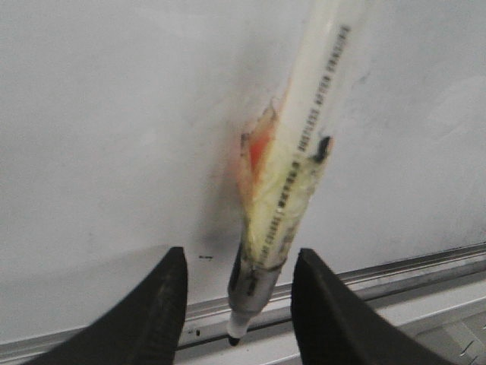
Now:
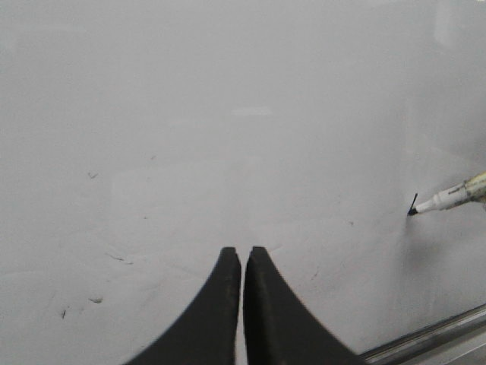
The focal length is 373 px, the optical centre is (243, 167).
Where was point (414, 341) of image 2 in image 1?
[466, 260]
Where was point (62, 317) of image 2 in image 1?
out of view
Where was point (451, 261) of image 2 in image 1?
out of view
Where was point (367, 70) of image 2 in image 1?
out of view
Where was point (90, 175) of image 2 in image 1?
out of view
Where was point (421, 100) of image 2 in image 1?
out of view
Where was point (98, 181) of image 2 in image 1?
out of view
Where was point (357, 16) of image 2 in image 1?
out of view
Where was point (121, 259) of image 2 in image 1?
out of view
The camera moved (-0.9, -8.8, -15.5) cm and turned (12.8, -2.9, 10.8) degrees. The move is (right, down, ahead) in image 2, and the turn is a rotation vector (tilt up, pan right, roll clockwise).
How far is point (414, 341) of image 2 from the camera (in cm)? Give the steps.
Match in image 1: (466, 260)
Lens distortion: small
With the camera's turn undone = (466, 260) rotated by (-12.8, 2.9, -10.8) degrees = (534, 308)
Disparity in x = 534 − 414 = 120 px
Pixels from centre = 534 − 243 = 291 px
Depth = (focal length × move right − pixels from centre × move ahead) / disparity = (373 × (-0.9) − 291 × (-15.5)) / 120 = (-335.7 − (-4510.5)) / 120 = 4174.8 / 120 = 34.8 cm
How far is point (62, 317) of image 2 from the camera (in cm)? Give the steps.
Match in image 1: out of view, so can't triangulate
Estimated depth ≈ 20.5 cm
